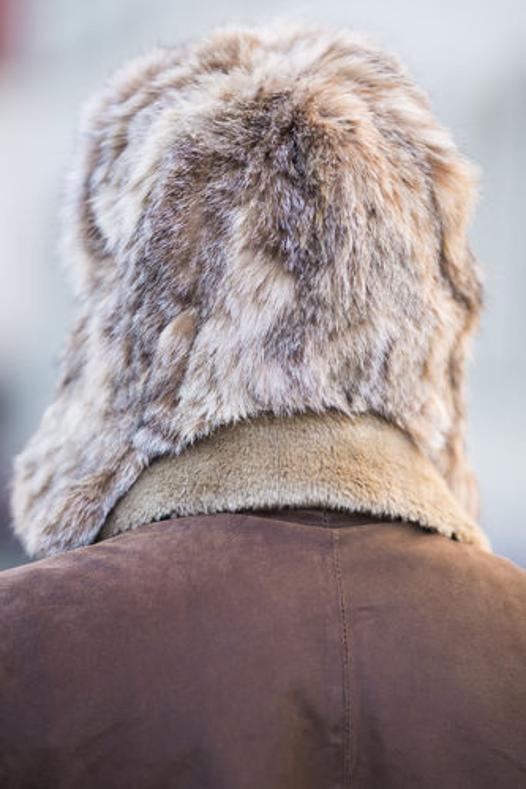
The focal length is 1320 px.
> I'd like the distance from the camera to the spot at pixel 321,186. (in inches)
32.1 in
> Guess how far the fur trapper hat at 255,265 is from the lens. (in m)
0.817 m
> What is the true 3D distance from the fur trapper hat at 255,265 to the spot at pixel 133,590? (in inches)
8.4 in
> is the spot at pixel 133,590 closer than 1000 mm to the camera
yes
